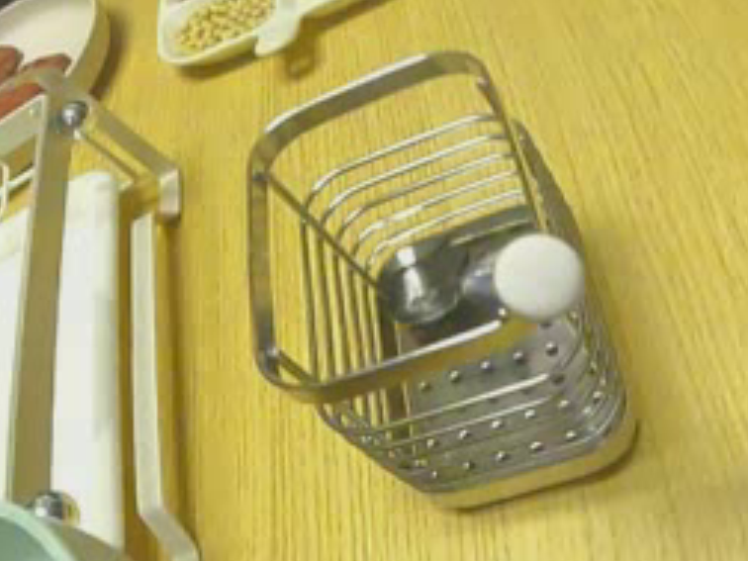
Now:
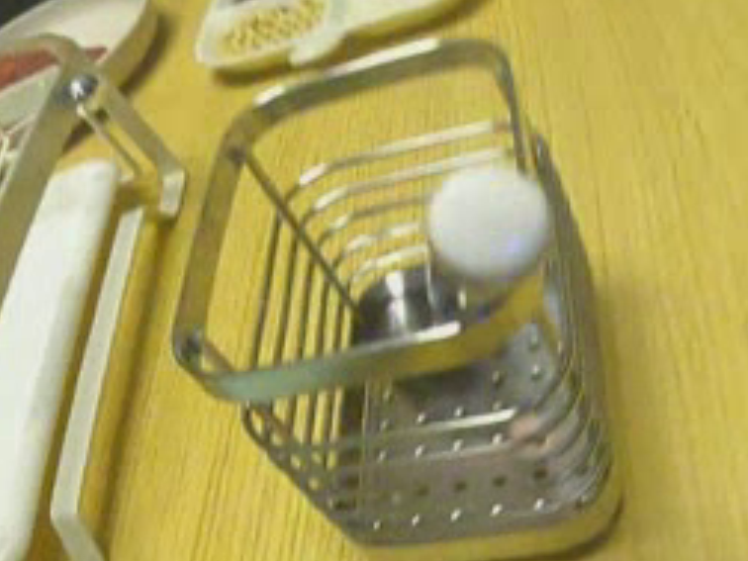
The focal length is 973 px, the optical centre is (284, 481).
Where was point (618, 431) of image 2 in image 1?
[627, 365]
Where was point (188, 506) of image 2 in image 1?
[259, 482]
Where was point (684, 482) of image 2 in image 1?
[688, 398]
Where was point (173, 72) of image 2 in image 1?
[139, 72]
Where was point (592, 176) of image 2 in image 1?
[555, 126]
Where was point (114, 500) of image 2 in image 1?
[191, 488]
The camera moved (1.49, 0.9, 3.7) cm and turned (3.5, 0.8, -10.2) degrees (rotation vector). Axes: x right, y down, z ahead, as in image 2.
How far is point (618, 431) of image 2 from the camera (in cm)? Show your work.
In image 1: (627, 365)
Lens distortion: too large to triangulate
Depth by eye ≈ 23.5 cm
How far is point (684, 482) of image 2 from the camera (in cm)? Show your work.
In image 1: (688, 398)
Lens distortion: too large to triangulate
Depth by eye ≈ 21.7 cm
